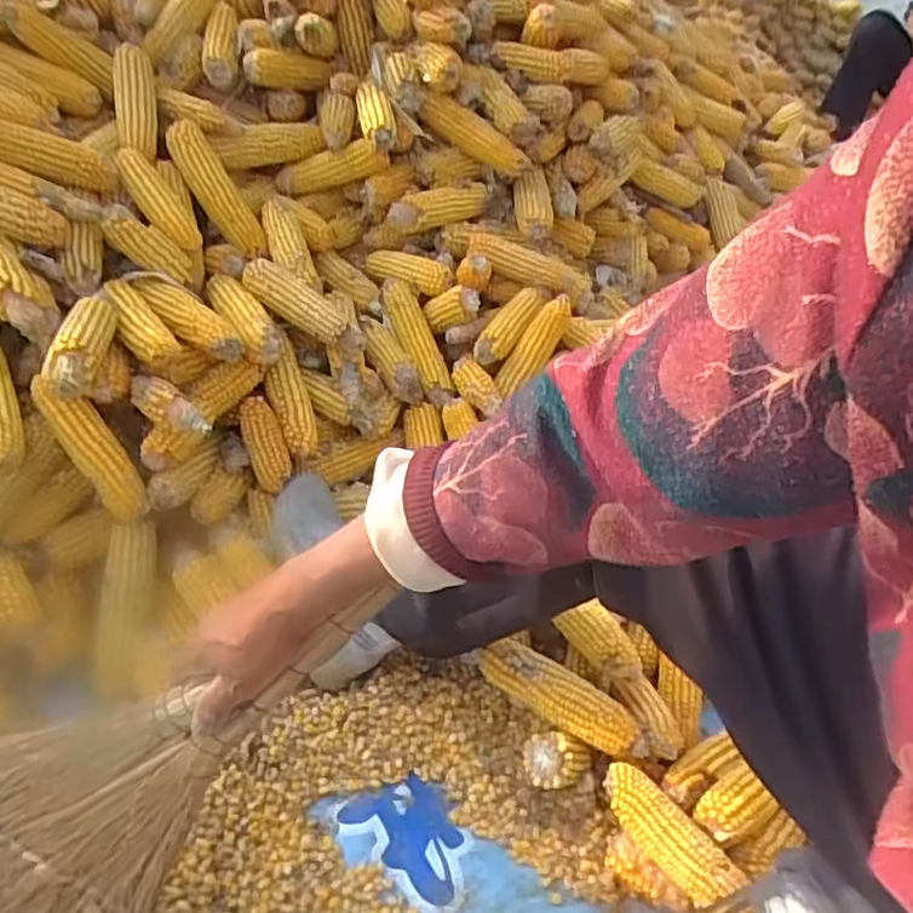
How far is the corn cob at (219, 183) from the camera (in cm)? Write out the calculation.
Endpoints: (172, 122), (258, 255)
Physical span ≈ 18.7 cm
Span in the image = √((258 - 172)² + (255 - 122)²) = 158 px
Focal length ≈ 750 px
Depth = focal length × physical span / span in the image = 750 × 18.7 / 158 = 88.8 cm
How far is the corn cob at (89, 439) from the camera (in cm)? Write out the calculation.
Endpoints: (39, 374), (142, 516)
Physical span ≈ 16.9 cm
Span in the image = √((142 - 39)² + (516 - 374)²) = 175 px
Depth = focal length × physical span / span in the image = 750 × 16.9 / 175 = 72.4 cm
